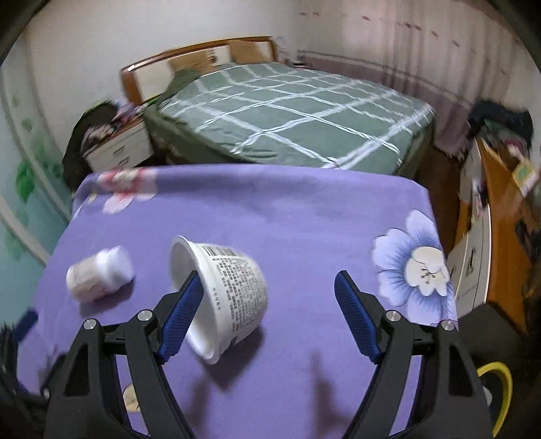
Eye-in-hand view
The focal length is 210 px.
Can you tell how far the white printed paper cup at [230, 290] is from the camera? Measure in centimetres. No need to be exact.

Roughly 11 cm.

what is the distance from camera to the point at [163, 128] minus the distance to the point at [330, 185]
Measure in centimetres. No need to be exact.

88 cm, approximately.

Which lies at a shorter distance from the camera: the point at [182, 329] or the point at [139, 207]?

The point at [182, 329] is closer.

